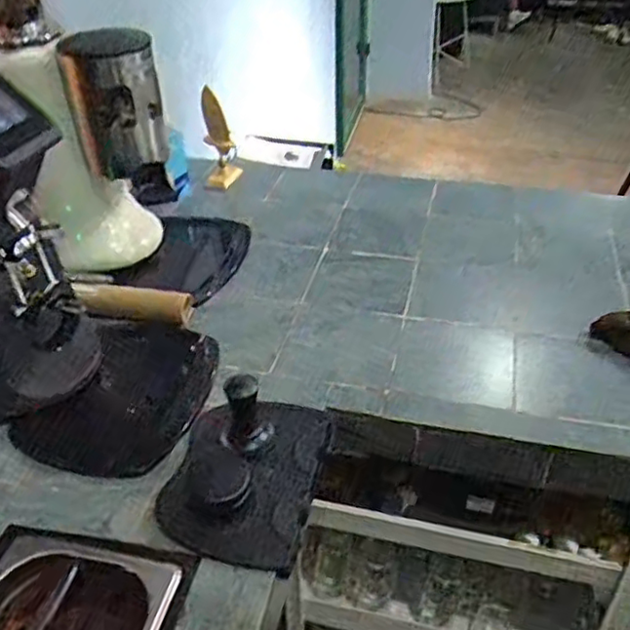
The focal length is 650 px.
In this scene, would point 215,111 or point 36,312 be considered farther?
point 215,111

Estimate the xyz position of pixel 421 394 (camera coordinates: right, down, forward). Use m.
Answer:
(0.128, 0.095, 0.785)

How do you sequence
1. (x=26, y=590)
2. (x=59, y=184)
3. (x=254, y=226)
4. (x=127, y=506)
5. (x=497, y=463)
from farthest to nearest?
(x=254, y=226)
(x=59, y=184)
(x=497, y=463)
(x=127, y=506)
(x=26, y=590)

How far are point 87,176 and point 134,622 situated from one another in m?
0.628

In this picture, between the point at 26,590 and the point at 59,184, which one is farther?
the point at 59,184

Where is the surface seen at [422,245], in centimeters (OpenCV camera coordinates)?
(19.5, -12.6, 118.4)

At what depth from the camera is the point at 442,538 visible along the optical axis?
91.5cm

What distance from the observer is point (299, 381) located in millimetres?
817

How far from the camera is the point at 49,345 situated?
75.2 centimetres

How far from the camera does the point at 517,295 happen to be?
98.7 centimetres

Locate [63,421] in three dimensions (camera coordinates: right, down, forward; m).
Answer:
(-0.308, 0.131, 0.803)

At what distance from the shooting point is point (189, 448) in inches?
27.65

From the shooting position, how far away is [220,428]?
72.1cm

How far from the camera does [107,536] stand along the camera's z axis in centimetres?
65.1

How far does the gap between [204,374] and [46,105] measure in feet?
1.407

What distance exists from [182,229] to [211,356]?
0.330m

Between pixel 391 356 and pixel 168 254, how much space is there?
0.464m

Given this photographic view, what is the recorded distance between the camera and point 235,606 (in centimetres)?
59.2

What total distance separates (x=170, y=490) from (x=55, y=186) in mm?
535

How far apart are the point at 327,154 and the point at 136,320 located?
140.3 cm

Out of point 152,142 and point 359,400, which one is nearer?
point 359,400

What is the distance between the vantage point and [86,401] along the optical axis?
80.8 cm

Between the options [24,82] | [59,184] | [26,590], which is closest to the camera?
[26,590]
